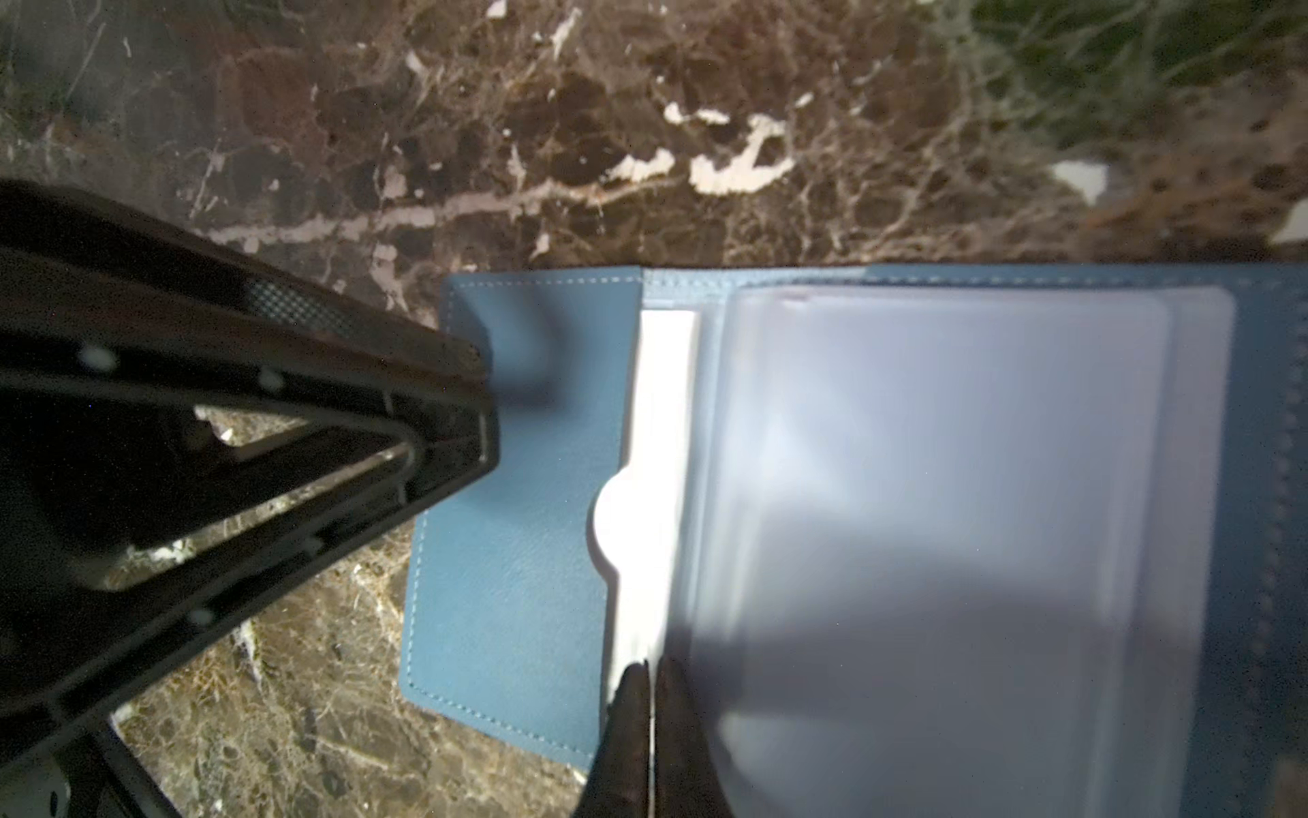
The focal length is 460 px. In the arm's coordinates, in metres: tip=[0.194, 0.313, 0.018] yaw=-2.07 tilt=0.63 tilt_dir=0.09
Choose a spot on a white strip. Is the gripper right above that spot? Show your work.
White strip: at (659, 440)
Going straight down, the gripper lands at: (656, 675)
Gap right in the image ≈ 0.001 m
Gap up in the image ≈ 0.047 m
Image right, in the arm's axes = (cos(yaw), sin(yaw)) = (cos(-2.07), sin(-2.07)) = (-0.479, -0.878)
Image up, in the arm's axes = (-sin(yaw), cos(yaw)) = (0.878, -0.479)
Move = gap right * image right + gap up * image up = 0.001 * (-0.479, -0.878) + 0.047 * (0.878, -0.479) = (0.041, -0.023) m
Target = tip + move = (0.194, 0.313) + (0.041, -0.023) = (0.235, 0.290) m
Length of the move = sqrt(0.041^2 + (-0.023)^2) = 0.047 m
Lined up (within 0.02 m)? 0.047 >= 0.02, so no
